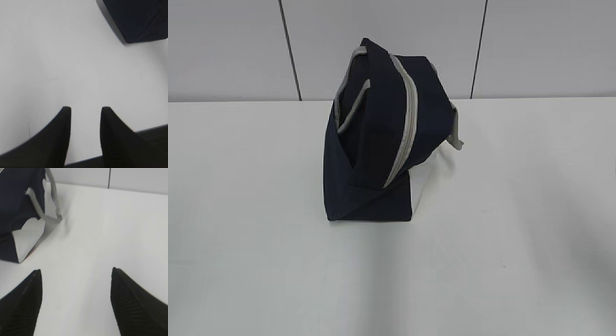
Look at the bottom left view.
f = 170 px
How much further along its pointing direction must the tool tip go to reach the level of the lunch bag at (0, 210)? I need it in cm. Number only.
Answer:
19.1
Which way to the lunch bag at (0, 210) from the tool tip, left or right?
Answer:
left
